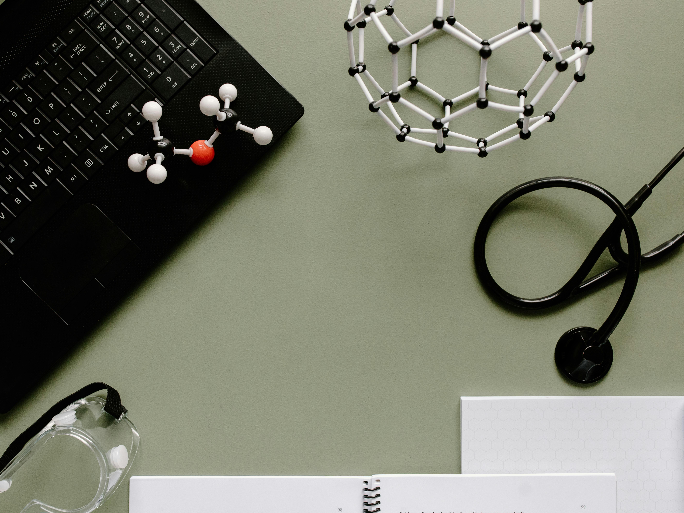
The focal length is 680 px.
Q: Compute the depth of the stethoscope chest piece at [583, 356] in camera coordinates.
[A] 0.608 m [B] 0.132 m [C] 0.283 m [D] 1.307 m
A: A
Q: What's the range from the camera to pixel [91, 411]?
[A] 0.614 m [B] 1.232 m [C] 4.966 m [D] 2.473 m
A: A
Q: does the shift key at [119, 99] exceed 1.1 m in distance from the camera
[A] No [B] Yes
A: A
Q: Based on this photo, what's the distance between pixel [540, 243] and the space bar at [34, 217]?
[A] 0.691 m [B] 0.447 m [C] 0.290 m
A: B
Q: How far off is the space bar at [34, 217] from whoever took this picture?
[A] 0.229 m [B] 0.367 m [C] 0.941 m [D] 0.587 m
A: D
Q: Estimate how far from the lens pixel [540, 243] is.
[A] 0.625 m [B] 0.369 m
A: A
